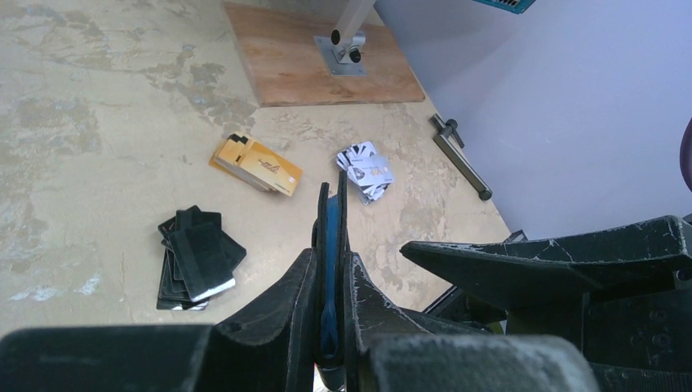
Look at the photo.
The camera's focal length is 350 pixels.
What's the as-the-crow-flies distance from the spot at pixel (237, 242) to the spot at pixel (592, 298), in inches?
Best guess: 15.1 in.

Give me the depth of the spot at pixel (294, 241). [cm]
I'd say 52.6 cm.

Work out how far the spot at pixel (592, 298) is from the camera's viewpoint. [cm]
Its depth is about 16.6 cm.

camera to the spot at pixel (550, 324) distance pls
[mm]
Around 178 mm.

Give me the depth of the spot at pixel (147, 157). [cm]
46.0 cm or so.

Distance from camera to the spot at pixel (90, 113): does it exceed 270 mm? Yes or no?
Yes

